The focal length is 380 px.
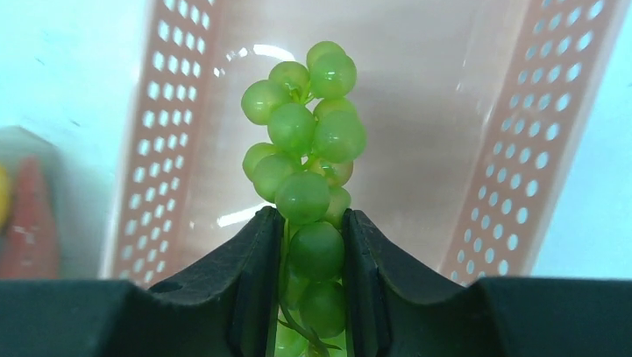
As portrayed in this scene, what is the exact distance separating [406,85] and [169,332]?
0.782 feet

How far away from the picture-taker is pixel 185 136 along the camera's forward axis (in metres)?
0.244

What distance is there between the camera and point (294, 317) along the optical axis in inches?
4.97

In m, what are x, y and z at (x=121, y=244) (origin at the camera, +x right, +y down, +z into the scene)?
(-0.102, 0.035, 0.200)

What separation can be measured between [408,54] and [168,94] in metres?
0.153

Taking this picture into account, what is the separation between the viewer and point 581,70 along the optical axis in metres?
0.178

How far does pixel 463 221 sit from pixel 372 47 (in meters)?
0.134

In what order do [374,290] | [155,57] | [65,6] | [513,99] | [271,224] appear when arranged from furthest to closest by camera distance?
1. [65,6]
2. [513,99]
3. [155,57]
4. [271,224]
5. [374,290]

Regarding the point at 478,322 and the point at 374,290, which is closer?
the point at 478,322

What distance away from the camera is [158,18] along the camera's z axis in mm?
181

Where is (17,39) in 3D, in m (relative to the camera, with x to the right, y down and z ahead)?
(-0.207, -0.096, 0.259)

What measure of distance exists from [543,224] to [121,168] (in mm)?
208

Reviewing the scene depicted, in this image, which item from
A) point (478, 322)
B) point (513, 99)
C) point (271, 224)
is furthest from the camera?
point (513, 99)

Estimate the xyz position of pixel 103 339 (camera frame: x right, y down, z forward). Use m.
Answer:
(-0.017, 0.013, 0.030)

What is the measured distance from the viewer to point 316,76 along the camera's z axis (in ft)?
0.487

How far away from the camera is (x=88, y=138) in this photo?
271 millimetres

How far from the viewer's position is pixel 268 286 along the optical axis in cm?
9.9

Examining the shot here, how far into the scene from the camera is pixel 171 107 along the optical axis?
21.5 cm

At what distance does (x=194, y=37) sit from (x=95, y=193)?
14.3 centimetres

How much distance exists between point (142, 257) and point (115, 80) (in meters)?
0.126

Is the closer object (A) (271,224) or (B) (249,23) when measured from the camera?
(A) (271,224)

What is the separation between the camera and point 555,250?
0.897 feet

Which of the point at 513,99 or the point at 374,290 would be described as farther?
the point at 513,99
